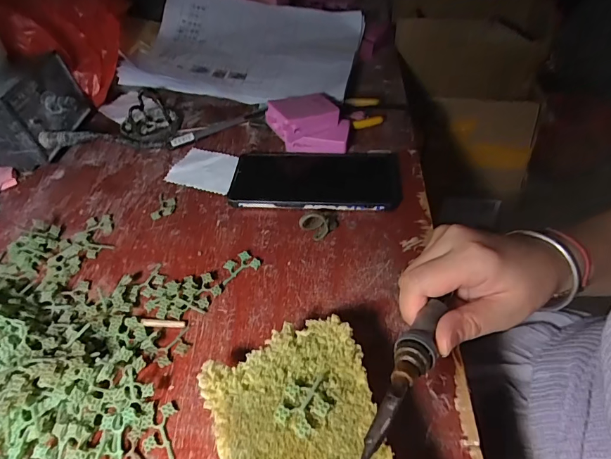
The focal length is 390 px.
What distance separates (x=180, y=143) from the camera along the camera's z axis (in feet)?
1.51

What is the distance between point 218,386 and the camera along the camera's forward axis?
233mm

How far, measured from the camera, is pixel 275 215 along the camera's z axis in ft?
1.26

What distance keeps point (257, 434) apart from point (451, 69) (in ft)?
1.97

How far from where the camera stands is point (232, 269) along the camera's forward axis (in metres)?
0.34

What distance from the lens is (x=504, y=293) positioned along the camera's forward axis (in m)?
0.25

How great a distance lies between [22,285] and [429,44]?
592 mm

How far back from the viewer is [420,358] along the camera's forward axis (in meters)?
0.21

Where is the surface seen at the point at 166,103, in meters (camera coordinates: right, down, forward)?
(-0.197, -0.179, 0.558)

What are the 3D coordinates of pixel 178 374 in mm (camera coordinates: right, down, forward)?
(-90, 102, 276)

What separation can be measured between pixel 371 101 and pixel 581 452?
395mm

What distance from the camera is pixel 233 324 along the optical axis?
301 millimetres

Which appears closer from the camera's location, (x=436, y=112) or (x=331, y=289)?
(x=331, y=289)

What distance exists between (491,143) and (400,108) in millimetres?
239

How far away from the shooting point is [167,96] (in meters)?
0.55

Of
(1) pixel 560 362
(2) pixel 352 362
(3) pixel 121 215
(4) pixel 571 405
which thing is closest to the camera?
(2) pixel 352 362

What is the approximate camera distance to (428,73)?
616 mm

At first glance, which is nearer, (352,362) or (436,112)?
(352,362)

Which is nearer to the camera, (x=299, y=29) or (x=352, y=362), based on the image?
(x=352, y=362)

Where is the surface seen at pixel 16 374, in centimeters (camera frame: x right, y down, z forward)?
(-18.1, 9.1, 24.6)

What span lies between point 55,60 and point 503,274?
20.58 inches

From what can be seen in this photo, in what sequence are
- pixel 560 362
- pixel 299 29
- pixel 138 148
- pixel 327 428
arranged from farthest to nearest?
pixel 299 29
pixel 138 148
pixel 560 362
pixel 327 428

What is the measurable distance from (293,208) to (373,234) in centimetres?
8.3
